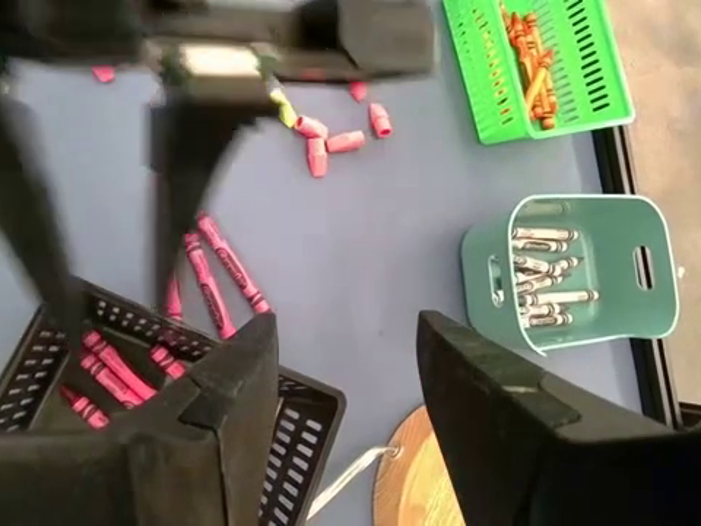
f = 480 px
Dragging the black basket at (25, 406) to the left in the image: away from the centre or toward the centre? Format: JSON
Answer:
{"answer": "away from the centre"}
Which way should the green basket at (596, 107) slide to get farther from the centre of the photo, left or right? Format: JSON
Answer:
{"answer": "right"}
In a swap of the slim pink-red wax crayon at (86, 409) and the pink crayon at (209, 231), is the pink crayon at (209, 231)'s trip across the image toward the left or right? Format: JSON
Answer:
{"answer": "left"}
